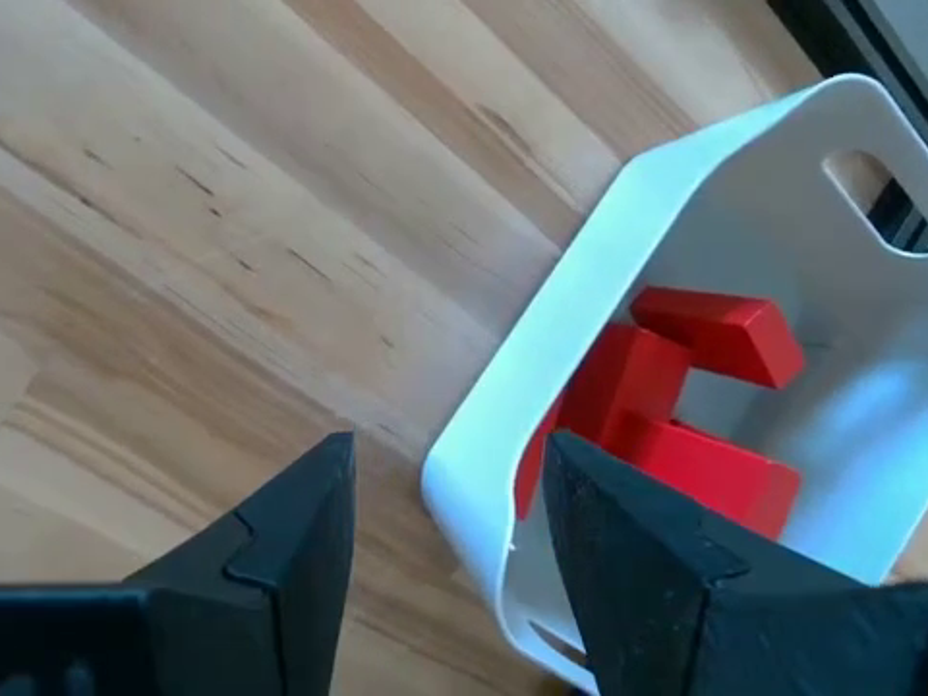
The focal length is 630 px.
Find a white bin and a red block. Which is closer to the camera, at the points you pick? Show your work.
White bin: pixel (725, 215), depth ≈ 27.0 cm
Red block: pixel (729, 327), depth ≈ 21.6 cm
Depths: 21.6 < 27.0
Closer to the camera: red block
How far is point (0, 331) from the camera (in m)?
0.192
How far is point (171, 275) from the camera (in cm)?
20.6
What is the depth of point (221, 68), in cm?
20.2
